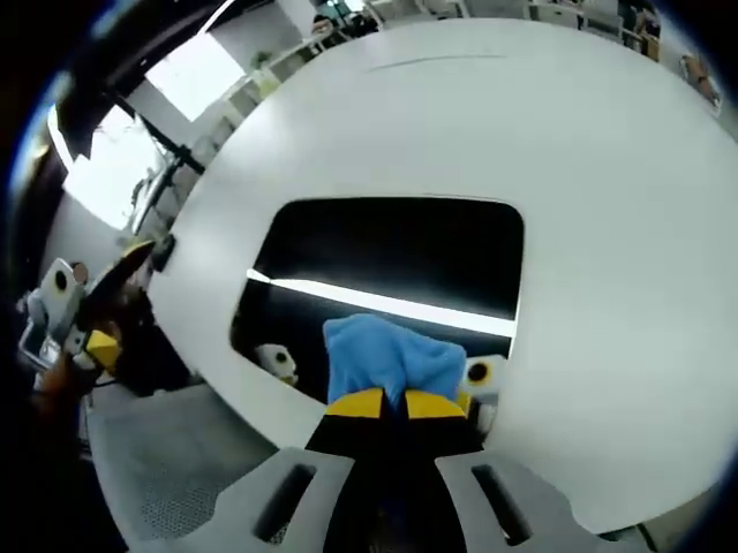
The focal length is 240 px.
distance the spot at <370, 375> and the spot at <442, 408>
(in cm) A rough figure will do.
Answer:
4
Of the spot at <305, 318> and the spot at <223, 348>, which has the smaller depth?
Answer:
spot at <305, 318>
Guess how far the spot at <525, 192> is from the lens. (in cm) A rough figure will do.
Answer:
15
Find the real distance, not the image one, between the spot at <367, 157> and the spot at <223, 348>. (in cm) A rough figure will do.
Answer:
25
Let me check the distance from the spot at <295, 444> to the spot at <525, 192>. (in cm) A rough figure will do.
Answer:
25
